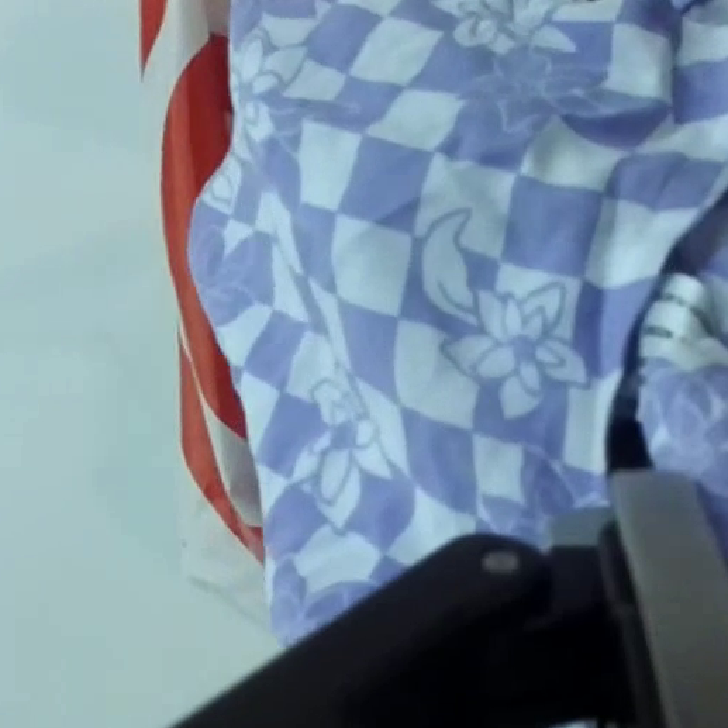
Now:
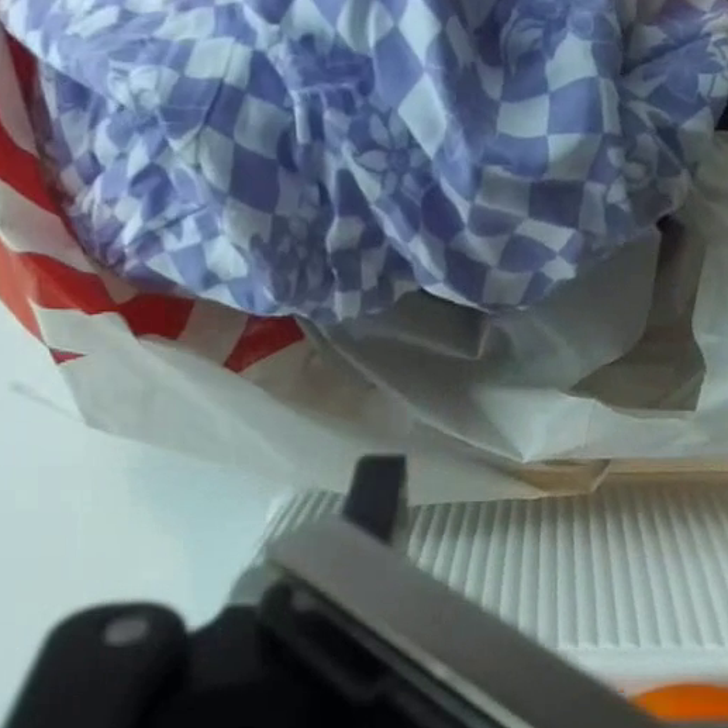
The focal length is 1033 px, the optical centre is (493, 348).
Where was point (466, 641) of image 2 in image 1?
on the gripper
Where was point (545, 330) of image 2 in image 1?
out of view
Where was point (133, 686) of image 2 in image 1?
on the gripper
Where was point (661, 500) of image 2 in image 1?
out of view
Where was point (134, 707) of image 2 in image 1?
on the gripper
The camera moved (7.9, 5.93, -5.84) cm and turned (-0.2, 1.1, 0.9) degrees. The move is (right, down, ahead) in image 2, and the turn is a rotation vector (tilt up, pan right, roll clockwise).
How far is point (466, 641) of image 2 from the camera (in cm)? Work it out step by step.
Same point in image 1: it moves with the camera, so can't triangulate
Depth by eye ~ 9.0 cm
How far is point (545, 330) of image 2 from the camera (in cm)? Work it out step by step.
Same point in image 1: out of view, so can't triangulate
Depth by eye ~ 39.1 cm
